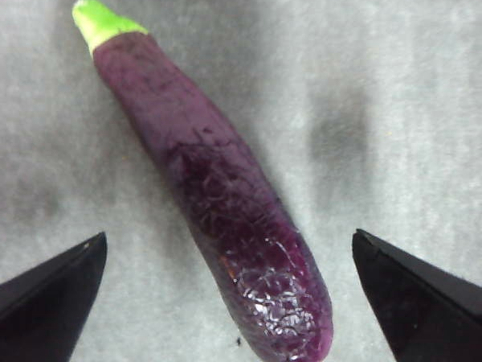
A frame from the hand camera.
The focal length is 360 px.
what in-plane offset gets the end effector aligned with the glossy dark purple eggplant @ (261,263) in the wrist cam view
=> right: 12 mm / down: 9 mm
